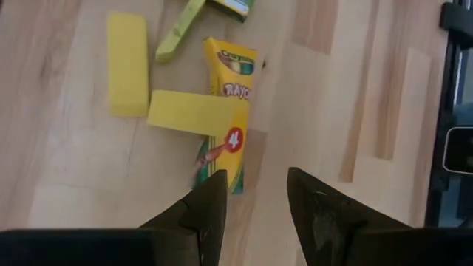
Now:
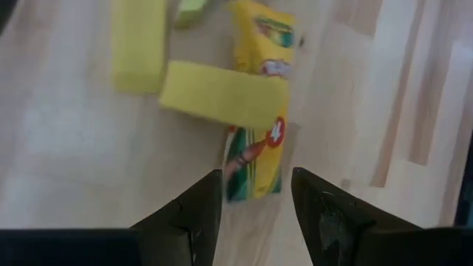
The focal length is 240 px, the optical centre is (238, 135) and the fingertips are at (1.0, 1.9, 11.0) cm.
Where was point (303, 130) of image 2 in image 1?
[270, 136]
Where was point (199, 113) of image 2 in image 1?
[177, 128]
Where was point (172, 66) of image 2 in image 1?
[154, 94]
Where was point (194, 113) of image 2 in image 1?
[173, 129]
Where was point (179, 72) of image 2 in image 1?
[161, 98]
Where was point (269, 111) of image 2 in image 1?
[226, 125]
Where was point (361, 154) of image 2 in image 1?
[327, 154]
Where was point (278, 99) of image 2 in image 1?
[234, 114]
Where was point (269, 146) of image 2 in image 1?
[228, 151]
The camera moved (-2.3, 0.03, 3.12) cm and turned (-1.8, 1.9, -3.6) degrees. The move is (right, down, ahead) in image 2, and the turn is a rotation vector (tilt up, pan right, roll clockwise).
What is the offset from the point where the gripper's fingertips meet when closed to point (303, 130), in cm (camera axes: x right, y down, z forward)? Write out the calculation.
Match in image 1: (270, 136)
Lens distortion: small
Without the rotation = (270, 136) rotated by (1.8, -1.9, 3.6) degrees = (262, 130)
Disparity in x = 262 - 303 = -41 px
Pixels from centre = 262 - 238 = 24 px
Depth = (focal length * move right - pixels from centre * move ahead) / disparity = (240 * (-2.3) - 24 * 3.12) / (-41) = (-552 - 74.88) / (-41) = -626.88 / (-41) = 15.3 cm
Right of the camera = (x - centre x) * depth / focal length = (303 - 238) * 15.3 / 240 = 4.1 cm
Down from the camera = (y - centre y) * depth / focal length = (130 - 135) * 15.3 / 240 = -0.3 cm
Offset = (right, down, depth) - fingertips = (4.1, -0.3, 15.3) - (1.0, 1.9, 11.0) = (3.1, -2.2, 4.3) cm
Between the fingers? no
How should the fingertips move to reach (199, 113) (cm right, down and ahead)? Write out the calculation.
Match in image 1: (177, 128)
Lens distortion: small
Without the rotation = (177, 128) rotated by (1.8, -1.9, 3.6) degrees = (169, 116)
Disparity in x = 169 - 199 = -30 px
Pixels from centre = 169 - 238 = -69 px
Depth = (focal length * move right - pixels from centre * move ahead) / disparity = (240 * (-2.3) - (-69) * 3.12) / (-30) = (-552 - (-215.28)) / (-30) = -336.72 / (-30) = 11.2 cm
Right of the camera = (x - centre x) * depth / focal length = (199 - 238) * 11.2 / 240 = -1.8 cm
Down from the camera = (y - centre y) * depth / focal length = (113 - 135) * 11.2 / 240 = -1.0 cm
Offset = (right, down, depth) - fingertips = (-1.8, -1.0, 11.2) - (1.0, 1.9, 11.0) = (-2.8, -2.9, 0.2) cm
Between the fingers? no
